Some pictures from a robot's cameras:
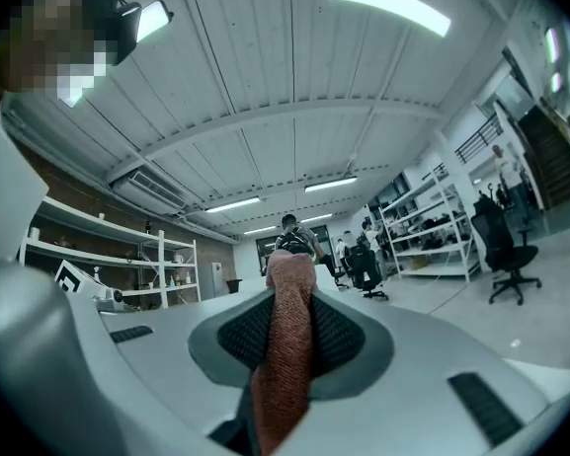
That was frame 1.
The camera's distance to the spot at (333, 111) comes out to 4.8 feet.
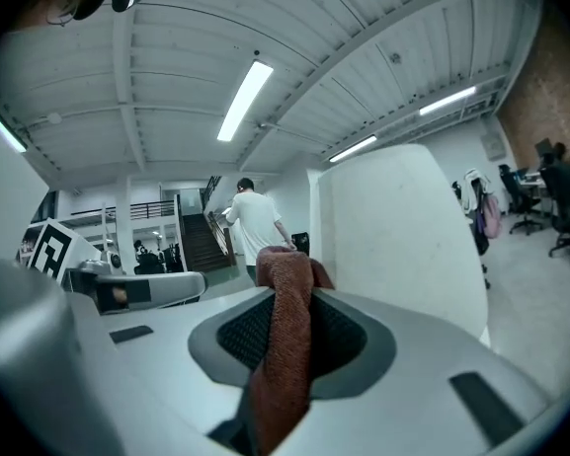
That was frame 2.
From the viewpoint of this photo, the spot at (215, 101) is 4.8 feet away.
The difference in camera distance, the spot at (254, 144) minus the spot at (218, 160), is -1.3 feet.
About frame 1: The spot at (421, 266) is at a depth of 8.6 feet.
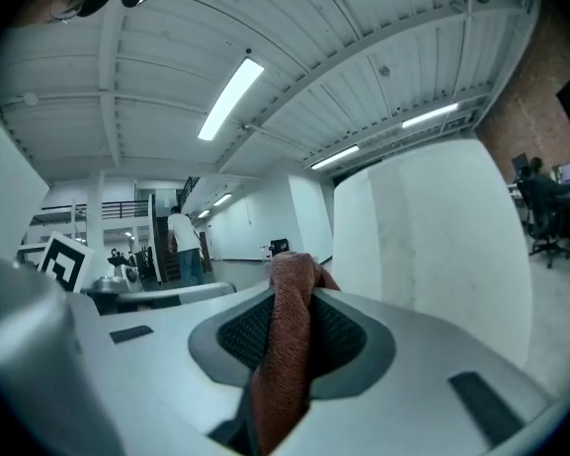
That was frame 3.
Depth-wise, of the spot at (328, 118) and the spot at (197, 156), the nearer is the spot at (328, 118).
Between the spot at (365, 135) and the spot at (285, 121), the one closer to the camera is the spot at (285, 121).
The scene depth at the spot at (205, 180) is 12.0 feet.
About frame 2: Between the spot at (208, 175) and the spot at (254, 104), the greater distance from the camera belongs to the spot at (208, 175).
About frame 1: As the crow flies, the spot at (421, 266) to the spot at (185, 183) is 17.7 feet.
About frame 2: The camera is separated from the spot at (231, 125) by 5.0 feet.
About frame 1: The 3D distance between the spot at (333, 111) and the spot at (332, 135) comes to 2.2 feet.
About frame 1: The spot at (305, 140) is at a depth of 7.1 feet.
